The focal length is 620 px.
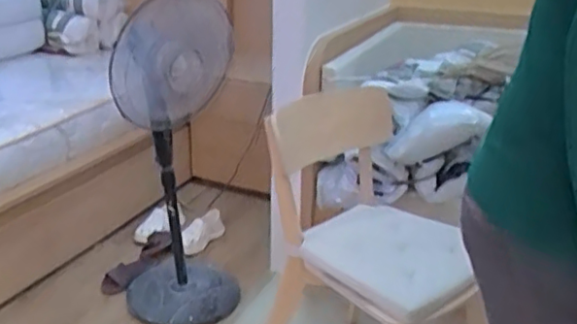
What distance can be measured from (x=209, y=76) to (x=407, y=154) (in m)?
0.61

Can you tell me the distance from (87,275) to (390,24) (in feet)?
4.56

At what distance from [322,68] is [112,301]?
1.03 metres

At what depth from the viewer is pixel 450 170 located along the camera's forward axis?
1.84 metres

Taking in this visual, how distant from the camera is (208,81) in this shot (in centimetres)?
179.8

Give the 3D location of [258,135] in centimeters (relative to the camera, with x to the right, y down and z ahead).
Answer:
(-11.5, -10.3, 238.5)

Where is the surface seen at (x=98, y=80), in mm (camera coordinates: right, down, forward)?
(-819, -354, 2628)

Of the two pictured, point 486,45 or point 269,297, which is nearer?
point 269,297

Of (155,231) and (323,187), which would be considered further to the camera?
(155,231)

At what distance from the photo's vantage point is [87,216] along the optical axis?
7.076 ft

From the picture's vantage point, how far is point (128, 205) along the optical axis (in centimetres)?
213.0

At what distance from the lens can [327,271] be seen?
55.66 inches

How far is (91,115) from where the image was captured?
6.979 ft

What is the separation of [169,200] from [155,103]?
359mm

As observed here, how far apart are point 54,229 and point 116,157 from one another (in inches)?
13.50

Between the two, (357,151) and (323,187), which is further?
(323,187)

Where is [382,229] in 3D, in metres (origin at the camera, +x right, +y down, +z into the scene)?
(0.240, 0.173, 1.615)

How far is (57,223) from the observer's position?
7.082 ft

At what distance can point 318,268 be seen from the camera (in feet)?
4.72

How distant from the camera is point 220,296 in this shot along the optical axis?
1926 millimetres

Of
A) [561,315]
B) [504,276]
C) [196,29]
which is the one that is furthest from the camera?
[196,29]

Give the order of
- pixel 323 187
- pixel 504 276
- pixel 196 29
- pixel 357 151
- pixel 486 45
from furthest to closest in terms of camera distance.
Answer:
pixel 486 45
pixel 323 187
pixel 357 151
pixel 196 29
pixel 504 276

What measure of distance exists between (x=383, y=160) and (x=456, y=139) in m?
0.21
